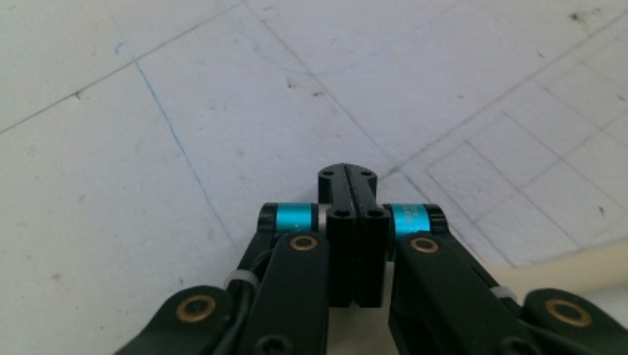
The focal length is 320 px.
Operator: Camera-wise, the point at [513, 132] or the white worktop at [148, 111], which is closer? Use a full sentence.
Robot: When the point at [513, 132] and the white worktop at [148, 111] are compared by distance to the camera, the closer is the point at [513, 132].
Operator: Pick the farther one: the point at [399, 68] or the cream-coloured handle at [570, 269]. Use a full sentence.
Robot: From the camera's viewpoint, the farther of the point at [399, 68] and the cream-coloured handle at [570, 269] is the point at [399, 68].
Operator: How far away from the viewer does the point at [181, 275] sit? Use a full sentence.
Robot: Looking through the camera, the point at [181, 275] is about 11.0 centimetres away.
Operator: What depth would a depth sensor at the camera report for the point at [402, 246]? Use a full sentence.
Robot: As far as I can tell, the point at [402, 246] is 7.0 centimetres from the camera.
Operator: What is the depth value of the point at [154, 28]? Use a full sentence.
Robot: The camera sees the point at [154, 28] at a depth of 17.3 centimetres.
